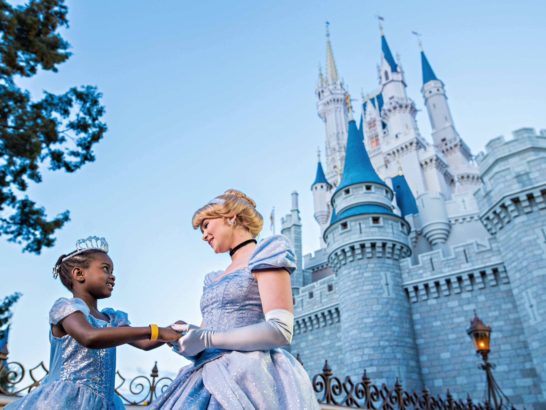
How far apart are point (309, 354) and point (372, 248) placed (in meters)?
5.35

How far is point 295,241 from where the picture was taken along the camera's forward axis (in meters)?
21.3

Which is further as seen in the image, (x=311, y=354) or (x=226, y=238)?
(x=311, y=354)

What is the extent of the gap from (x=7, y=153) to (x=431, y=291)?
11.5m

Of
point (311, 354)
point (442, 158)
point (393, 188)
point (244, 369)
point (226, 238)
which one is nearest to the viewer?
point (244, 369)

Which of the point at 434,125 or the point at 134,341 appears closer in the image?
the point at 134,341

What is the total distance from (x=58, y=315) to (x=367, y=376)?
11149 millimetres

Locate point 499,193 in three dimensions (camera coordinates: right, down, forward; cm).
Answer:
(606, -30, 1022)

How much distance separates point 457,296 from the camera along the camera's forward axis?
1149cm

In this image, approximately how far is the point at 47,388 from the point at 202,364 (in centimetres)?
66

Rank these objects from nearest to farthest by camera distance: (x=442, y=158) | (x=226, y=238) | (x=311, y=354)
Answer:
(x=226, y=238)
(x=311, y=354)
(x=442, y=158)

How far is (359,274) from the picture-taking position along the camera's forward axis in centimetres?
1239

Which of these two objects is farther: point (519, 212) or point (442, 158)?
point (442, 158)

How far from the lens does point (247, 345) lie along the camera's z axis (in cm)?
152

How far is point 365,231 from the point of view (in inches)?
499

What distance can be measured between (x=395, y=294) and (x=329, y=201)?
1522cm

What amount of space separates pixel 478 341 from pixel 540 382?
3.57 metres

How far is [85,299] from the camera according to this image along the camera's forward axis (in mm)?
1866

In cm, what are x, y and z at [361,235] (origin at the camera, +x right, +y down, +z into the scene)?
(291, 102, 1260)

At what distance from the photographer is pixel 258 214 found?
6.92 ft

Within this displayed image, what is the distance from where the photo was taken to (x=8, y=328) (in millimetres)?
6338

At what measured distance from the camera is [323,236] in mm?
14282

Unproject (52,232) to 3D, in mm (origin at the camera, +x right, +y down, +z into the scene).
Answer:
(-4248, 533, 7493)
